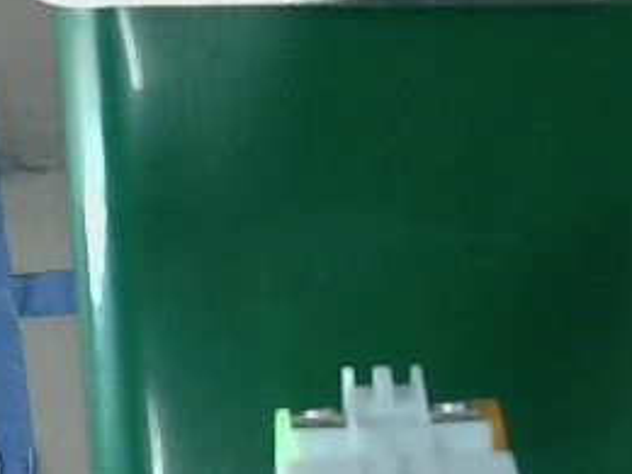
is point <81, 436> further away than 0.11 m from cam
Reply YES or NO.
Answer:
YES
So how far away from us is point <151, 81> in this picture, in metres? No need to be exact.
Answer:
The distance from the camera to point <151, 81> is 0.16 m.
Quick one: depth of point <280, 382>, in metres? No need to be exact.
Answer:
From the lens, point <280, 382> is about 0.18 m away.
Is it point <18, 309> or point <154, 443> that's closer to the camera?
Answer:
Between point <18, 309> and point <154, 443>, the one that comes first in depth is point <154, 443>.
